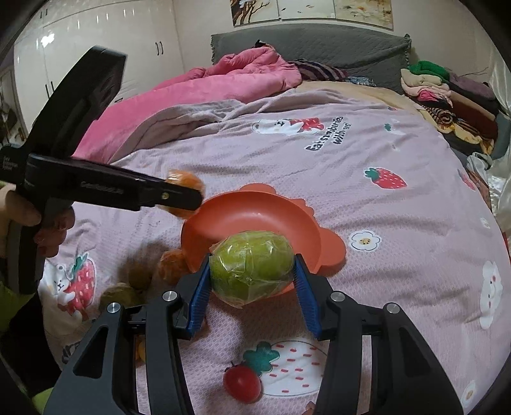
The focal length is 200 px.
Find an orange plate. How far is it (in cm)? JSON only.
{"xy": [252, 208], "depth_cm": 23.9}
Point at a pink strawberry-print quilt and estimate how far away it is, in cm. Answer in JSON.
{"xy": [380, 179], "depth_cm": 25.4}
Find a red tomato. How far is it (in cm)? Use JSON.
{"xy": [242, 375], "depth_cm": 10.5}
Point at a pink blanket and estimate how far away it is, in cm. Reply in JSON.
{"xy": [251, 75], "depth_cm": 67.9}
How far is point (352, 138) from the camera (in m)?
0.36
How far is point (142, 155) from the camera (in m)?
0.37
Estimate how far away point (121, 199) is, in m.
0.09
